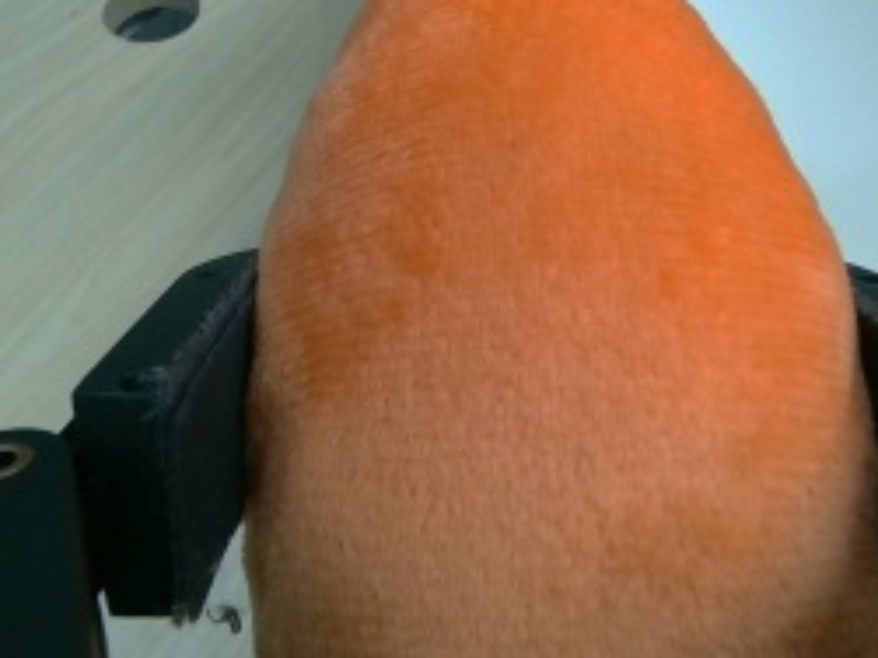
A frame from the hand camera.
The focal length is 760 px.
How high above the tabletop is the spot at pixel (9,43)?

Its height is 0.0 centimetres.

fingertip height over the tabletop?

I'd estimate 18.1 centimetres.

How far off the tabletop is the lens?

It's 27.8 centimetres up.

